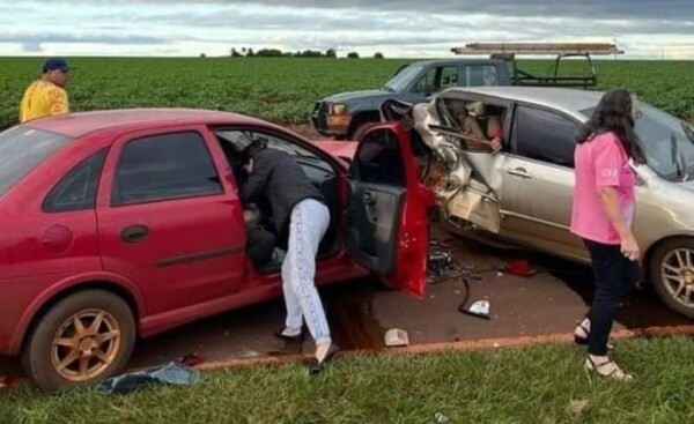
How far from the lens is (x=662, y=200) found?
5.86 meters

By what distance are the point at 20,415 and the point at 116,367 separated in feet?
2.25

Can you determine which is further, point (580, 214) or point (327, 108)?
point (327, 108)

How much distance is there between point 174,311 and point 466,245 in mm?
3704

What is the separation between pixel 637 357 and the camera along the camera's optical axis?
15.7 feet

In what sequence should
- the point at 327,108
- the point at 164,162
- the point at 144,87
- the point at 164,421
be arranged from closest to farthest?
the point at 164,421 < the point at 164,162 < the point at 327,108 < the point at 144,87

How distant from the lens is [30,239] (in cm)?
421

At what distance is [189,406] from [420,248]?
1.82 meters

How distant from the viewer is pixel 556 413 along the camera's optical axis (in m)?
4.11

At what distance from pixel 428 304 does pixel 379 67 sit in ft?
219

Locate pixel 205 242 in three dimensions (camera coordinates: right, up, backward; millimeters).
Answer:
(-890, -189, -4914)

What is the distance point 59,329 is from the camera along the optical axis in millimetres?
4367

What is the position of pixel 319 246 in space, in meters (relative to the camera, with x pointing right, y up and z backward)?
(-0.20, -0.25, -5.74)

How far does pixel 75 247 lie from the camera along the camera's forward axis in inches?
171

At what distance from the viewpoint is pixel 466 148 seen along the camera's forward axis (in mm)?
7277

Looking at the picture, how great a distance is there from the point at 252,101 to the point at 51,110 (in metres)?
22.4

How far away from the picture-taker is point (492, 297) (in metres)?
6.36

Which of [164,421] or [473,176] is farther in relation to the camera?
[473,176]

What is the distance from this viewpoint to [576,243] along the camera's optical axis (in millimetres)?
6375

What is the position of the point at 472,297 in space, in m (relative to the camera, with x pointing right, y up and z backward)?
(1.02, -0.69, -6.34)

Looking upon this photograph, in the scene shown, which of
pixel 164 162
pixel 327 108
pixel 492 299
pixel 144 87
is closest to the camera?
pixel 164 162

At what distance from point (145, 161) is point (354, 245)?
60.3 inches

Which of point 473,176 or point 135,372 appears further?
point 473,176
